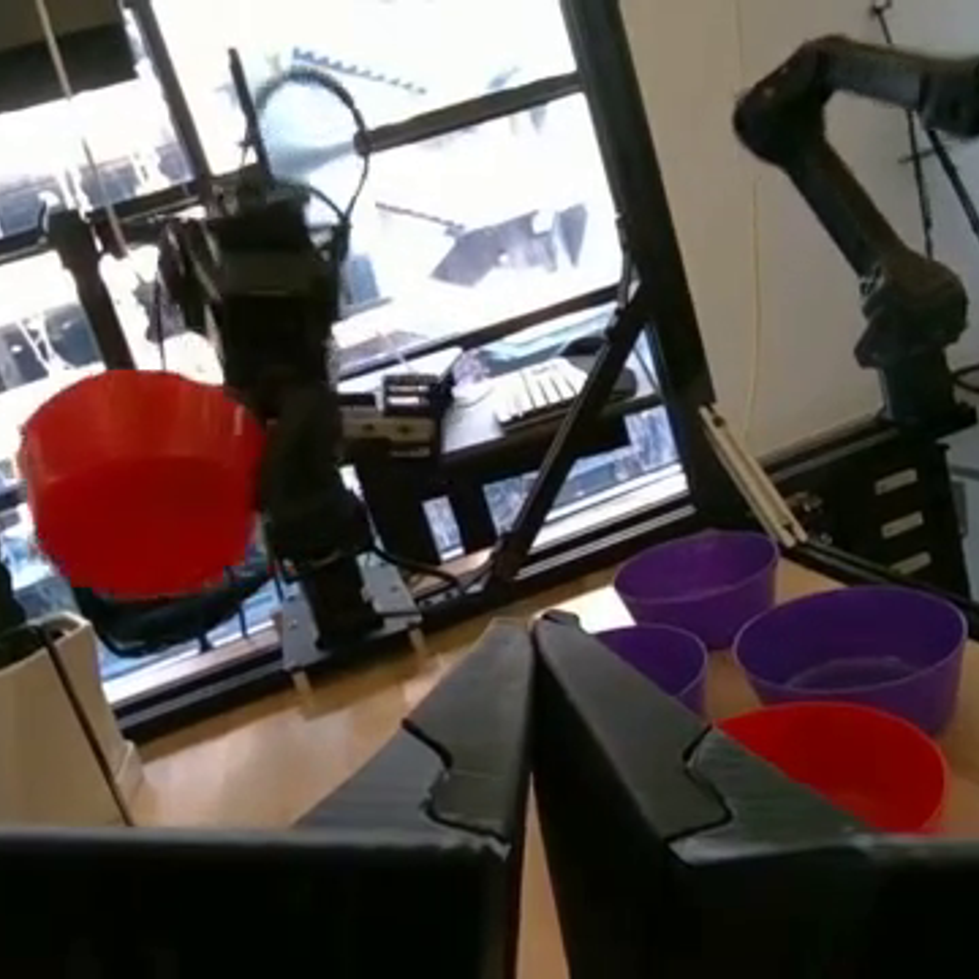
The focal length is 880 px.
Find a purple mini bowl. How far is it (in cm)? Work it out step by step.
Location: (855, 643)
Edges: (743, 629), (960, 668)
Size in the image = √((960 - 743)² + (668 - 629)²) = 220 px
Actual size ≈ 11.9 cm
Depth = focal length · actual size / size in the image = 880 · 11.9 / 220 = 47.6 cm
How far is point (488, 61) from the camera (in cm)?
304.9
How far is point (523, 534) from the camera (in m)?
0.813
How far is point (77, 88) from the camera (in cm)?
273.4
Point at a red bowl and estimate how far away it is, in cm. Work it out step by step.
Location: (142, 450)
Edges: (132, 597), (145, 375)
Size in the image = √((145 - 132)² + (597 - 375)²) = 222 px
Actual size ≈ 10.7 cm
Depth = focal length · actual size / size in the image = 880 · 10.7 / 222 = 42.4 cm
